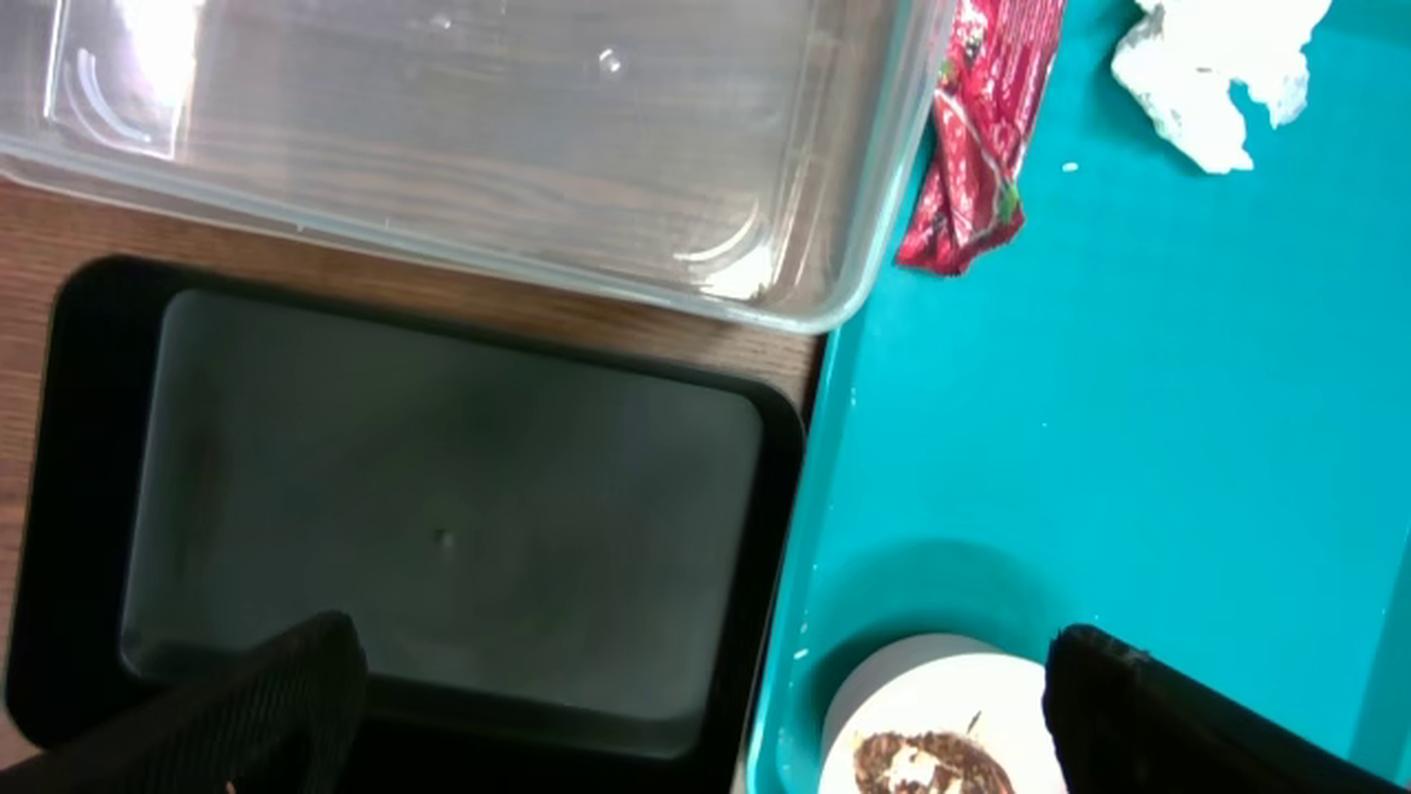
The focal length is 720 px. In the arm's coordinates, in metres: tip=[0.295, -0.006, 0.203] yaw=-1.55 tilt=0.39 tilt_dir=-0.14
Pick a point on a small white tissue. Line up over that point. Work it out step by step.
Small white tissue: at (1207, 43)
Where the gripper would land: (670, 439)
Offset right in the picture ≈ 0.200 m
Offset up in the picture ≈ 0.158 m
Picture right, in the arm's axes = (cos(yaw), sin(yaw)) = (cos(-1.55), sin(-1.55)) = (0.021, -1.000)
Picture up, in the arm's axes = (-sin(yaw), cos(yaw)) = (1.000, 0.021)
Move = offset right * picture right + offset up * picture up = 0.200 * (0.021, -1.000) + 0.158 * (1.000, 0.021) = (0.162, -0.197) m
New position = tip + move = (0.295, -0.006) + (0.162, -0.197) = (0.457, -0.203) m
Length of the move = sqrt(0.162^2 + (-0.197)^2) = 0.255 m
Lined up already (within 0.02 m)? 0.255 >= 0.02, so no
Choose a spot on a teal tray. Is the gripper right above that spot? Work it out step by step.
Teal tray: at (1110, 455)
Where the gripper would land: (670, 439)
Offset right in the picture ≈ 0.194 m
Offset up in the picture ≈ -0.006 m
Picture right, in the arm's axes = (cos(yaw), sin(yaw)) = (cos(-1.55), sin(-1.55)) = (0.021, -1.000)
Picture up, in the arm's axes = (-sin(yaw), cos(yaw)) = (1.000, 0.021)
Move = offset right * picture right + offset up * picture up = 0.194 * (0.021, -1.000) + (-0.006) * (1.000, 0.021) = (-0.002, -0.194) m
New position = tip + move = (0.295, -0.006) + (-0.002, -0.194) = (0.293, -0.200) m
Length of the move = sqrt((-0.002)^2 + (-0.194)^2) = 0.194 m
Lined up (within 0.02 m)? 0.194 >= 0.02, so no
